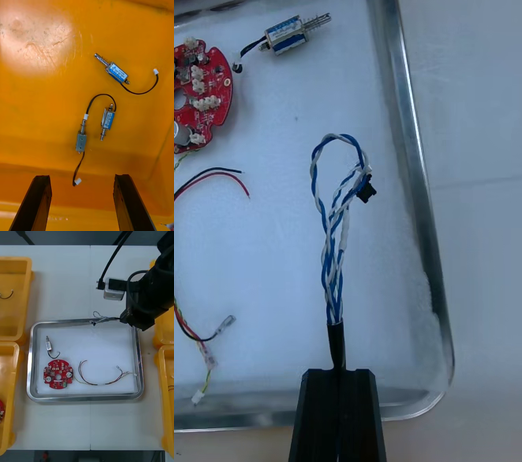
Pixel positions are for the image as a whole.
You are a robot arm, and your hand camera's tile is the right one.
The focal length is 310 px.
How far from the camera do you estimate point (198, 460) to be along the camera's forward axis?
0.252 m

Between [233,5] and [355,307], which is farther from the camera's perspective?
[233,5]

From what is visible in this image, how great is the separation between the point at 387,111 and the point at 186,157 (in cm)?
17.0

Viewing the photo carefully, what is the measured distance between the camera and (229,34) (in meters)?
0.255

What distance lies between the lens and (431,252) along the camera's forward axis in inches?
9.09

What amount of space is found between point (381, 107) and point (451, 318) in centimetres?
16.9

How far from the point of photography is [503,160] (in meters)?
0.231

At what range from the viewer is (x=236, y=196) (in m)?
0.249

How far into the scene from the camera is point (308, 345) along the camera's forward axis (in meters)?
0.235

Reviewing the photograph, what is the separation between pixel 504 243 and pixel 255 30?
0.855 feet

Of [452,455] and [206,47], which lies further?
[206,47]

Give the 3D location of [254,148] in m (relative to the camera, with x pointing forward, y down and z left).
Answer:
(0.249, -0.067, 0.075)

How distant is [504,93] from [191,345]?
311mm

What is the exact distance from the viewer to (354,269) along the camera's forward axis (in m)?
0.235

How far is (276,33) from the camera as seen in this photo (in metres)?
0.234

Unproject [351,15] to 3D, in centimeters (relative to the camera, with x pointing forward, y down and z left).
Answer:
(24.5, -17.4, -0.3)
